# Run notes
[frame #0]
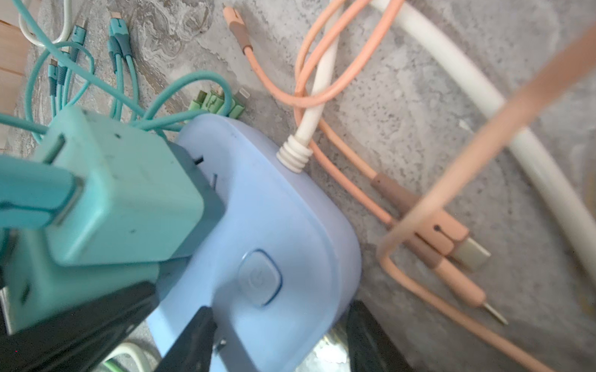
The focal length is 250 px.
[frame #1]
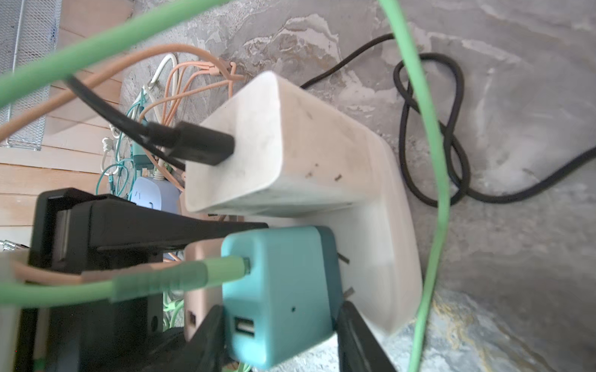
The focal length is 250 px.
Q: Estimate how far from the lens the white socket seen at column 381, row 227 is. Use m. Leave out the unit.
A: 0.10
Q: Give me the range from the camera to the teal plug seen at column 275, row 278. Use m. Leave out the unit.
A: 0.08
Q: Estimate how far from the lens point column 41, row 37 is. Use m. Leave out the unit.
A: 0.47
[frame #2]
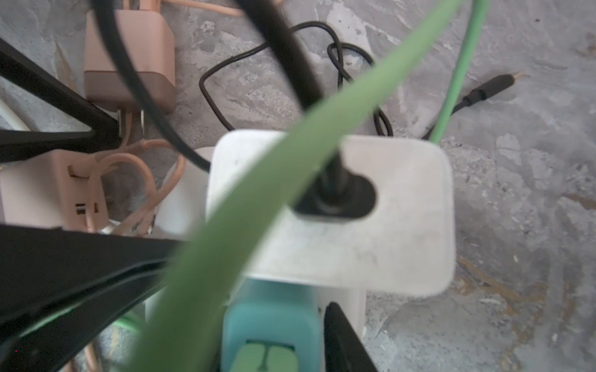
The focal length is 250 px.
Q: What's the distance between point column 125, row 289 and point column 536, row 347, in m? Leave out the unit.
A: 0.19
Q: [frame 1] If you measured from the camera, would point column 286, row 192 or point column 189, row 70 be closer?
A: point column 286, row 192
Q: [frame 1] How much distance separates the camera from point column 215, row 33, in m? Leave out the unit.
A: 0.27
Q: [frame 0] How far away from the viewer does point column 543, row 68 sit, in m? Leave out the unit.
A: 0.08
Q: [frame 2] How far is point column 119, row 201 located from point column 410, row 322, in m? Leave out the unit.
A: 0.17
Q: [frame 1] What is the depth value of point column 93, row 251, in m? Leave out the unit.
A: 0.10
